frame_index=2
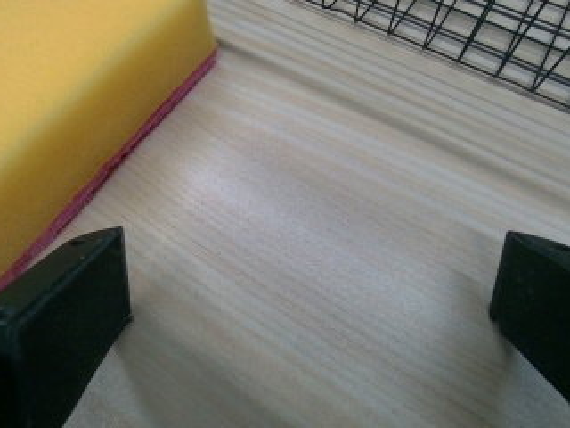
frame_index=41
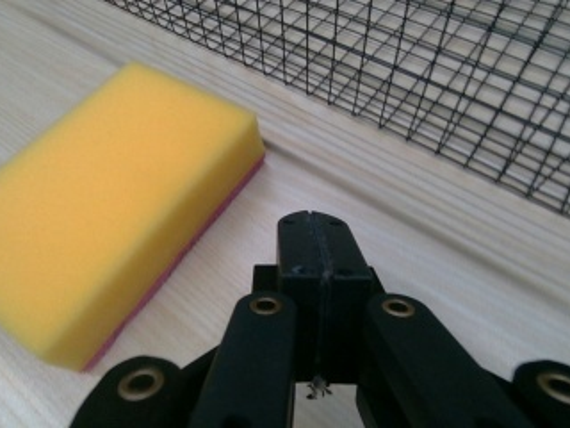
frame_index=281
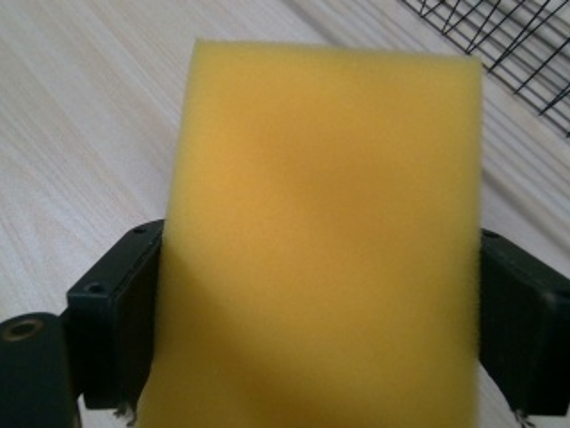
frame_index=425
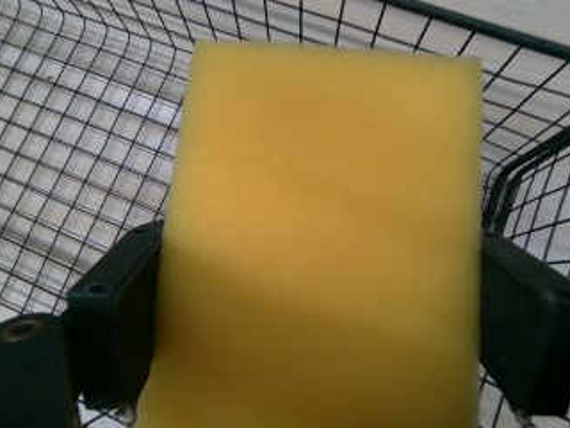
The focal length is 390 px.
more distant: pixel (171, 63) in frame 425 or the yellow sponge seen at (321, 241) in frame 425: pixel (171, 63) in frame 425
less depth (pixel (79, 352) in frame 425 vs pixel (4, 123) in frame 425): pixel (79, 352) in frame 425
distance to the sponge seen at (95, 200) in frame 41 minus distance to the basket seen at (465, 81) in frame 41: -5.7 cm
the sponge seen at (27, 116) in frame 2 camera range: 9.0 cm
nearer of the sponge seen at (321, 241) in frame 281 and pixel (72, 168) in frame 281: the sponge seen at (321, 241) in frame 281
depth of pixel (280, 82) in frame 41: 19.9 cm
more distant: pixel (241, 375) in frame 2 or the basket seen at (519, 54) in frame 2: the basket seen at (519, 54) in frame 2
